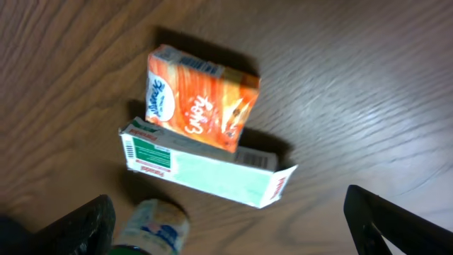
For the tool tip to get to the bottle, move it 70 mm left, 119 mm down and 87 mm forward.
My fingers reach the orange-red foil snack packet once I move 14 mm left, 29 mm up and 69 mm forward.
